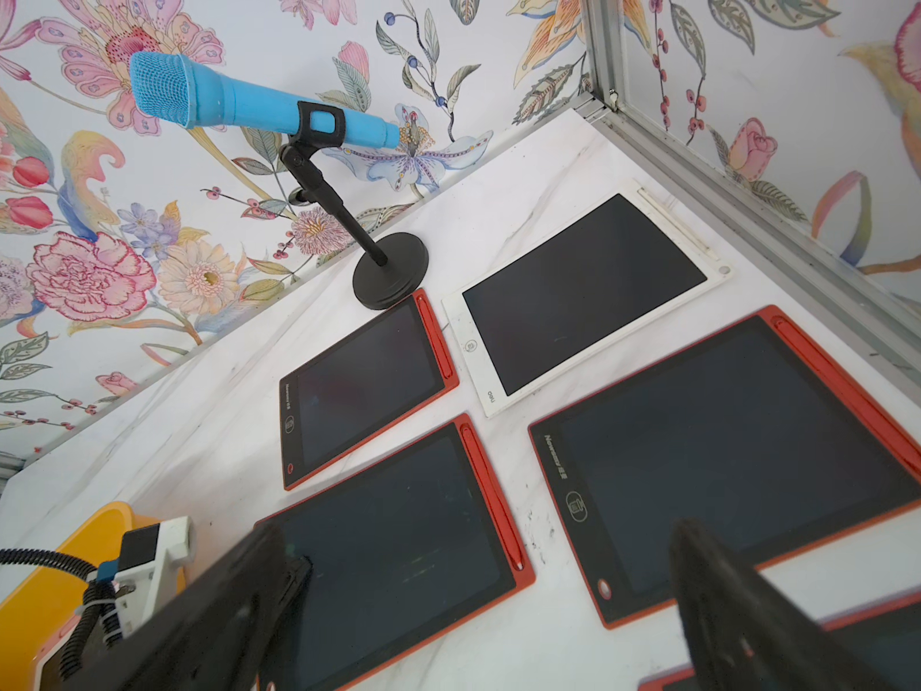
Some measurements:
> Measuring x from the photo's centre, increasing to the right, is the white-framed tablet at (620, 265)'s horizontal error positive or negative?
Positive
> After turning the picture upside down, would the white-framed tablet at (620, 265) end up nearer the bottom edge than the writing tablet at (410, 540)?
Yes
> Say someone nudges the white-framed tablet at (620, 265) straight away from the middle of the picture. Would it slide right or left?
Right
